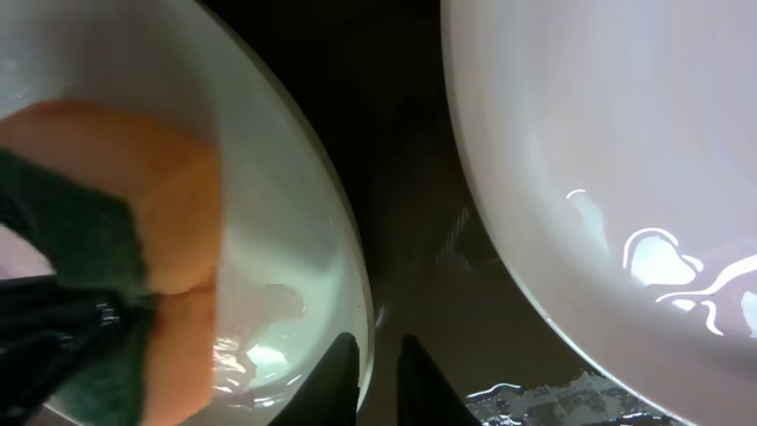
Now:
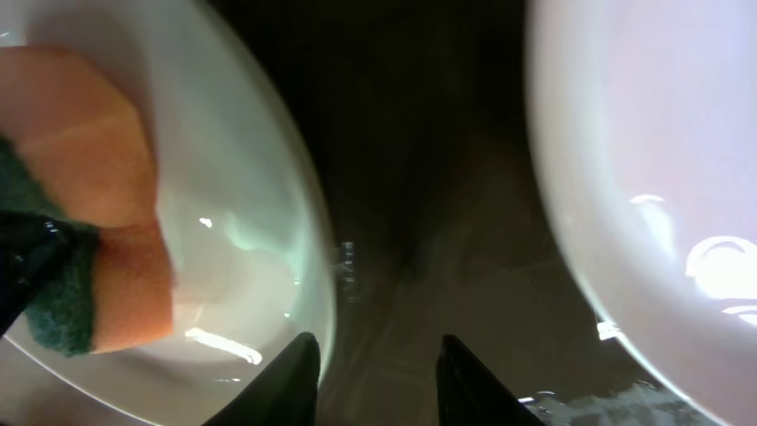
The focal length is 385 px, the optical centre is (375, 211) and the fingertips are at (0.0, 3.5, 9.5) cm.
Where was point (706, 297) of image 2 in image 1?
[641, 286]
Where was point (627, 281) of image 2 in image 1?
[565, 274]
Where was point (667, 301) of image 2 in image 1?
[604, 291]
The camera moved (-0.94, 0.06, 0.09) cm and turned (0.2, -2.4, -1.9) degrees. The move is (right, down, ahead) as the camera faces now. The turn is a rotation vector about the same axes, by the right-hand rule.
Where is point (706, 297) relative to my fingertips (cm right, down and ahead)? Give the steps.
Same point in image 1: (641, 286)
Lens distortion: small
Corrected for the turn = (641, 286) rotated by (-0.2, 2.4, 1.9) degrees = (663, 299)
Shift in x = 663 - 706 = -43 px
Pixels from centre = 663 - 375 = 288 px
Depth = (focal length · move right - pixels from centre · move ahead) / shift = (385 · (-0.94) - 288 · 0.09) / (-43) = (-361.9 - 25.92) / (-43) = -387.82 / (-43) = 9.0 cm
Right of the camera = (x - centre x) · depth / focal length = (706 - 375) · 9.0 / 385 = 7.7 cm
Down from the camera = (y - centre y) · depth / focal length = (297 - 211) · 9.0 / 385 = 2.0 cm
From the fingertips = (right, down, depth) - fingertips = (7.7, 2.0, 9.0) - (0.0, 3.5, 9.5) = (7.7, -1.5, -0.5) cm
Between the fingers? no
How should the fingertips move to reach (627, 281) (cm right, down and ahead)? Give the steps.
Same point in image 1: (565, 274)
Lens distortion: small
Corrected for the turn = (565, 274) rotated by (-0.2, 2.4, 1.9) degrees = (583, 283)
Shift in x = 583 - 627 = -44 px
Pixels from centre = 583 - 375 = 208 px
Depth = (focal length · move right - pixels from centre · move ahead) / shift = (385 · (-0.94) - 208 · 0.09) / (-44) = (-361.9 - 18.72) / (-44) = -380.62 / (-44) = 8.7 cm
Right of the camera = (x - centre x) · depth / focal length = (627 - 375) · 8.7 / 385 = 5.7 cm
Down from the camera = (y - centre y) · depth / focal length = (281 - 211) · 8.7 / 385 = 1.6 cm
From the fingertips = (right, down, depth) - fingertips = (5.7, 1.6, 8.7) - (0.0, 3.5, 9.5) = (5.7, -1.9, -0.8) cm
Between the fingers? no
